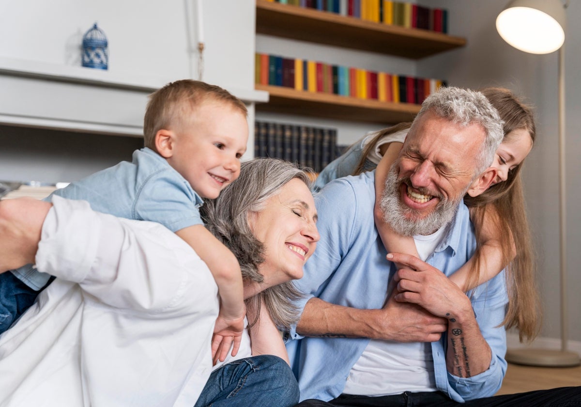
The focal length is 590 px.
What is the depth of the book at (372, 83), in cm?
410.9
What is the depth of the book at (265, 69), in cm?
371.5
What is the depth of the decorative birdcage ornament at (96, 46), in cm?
270.1
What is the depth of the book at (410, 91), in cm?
421.5
